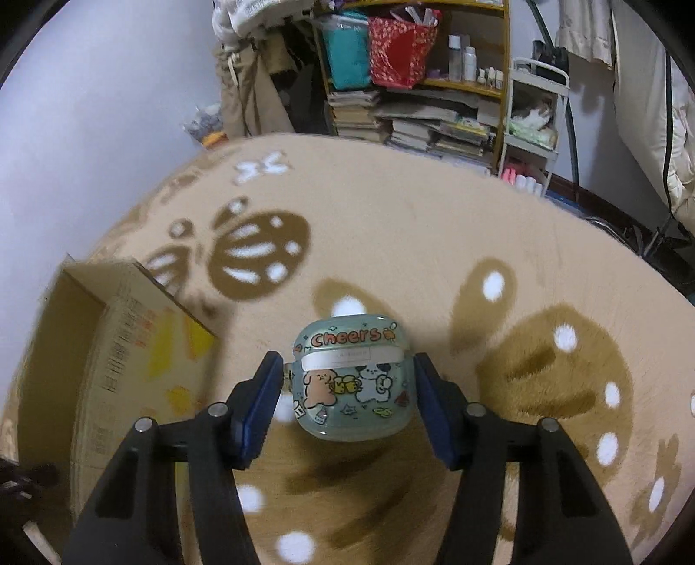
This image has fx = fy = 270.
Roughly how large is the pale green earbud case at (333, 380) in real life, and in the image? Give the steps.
True size ≈ 5.1 cm
Endpoints: (290, 384), (414, 373)
Size in pixels = sqrt((414 - 290)^2 + (384 - 373)^2) = 124 px
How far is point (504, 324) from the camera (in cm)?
18.0
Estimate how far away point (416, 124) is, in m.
0.849
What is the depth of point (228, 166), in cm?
40.2
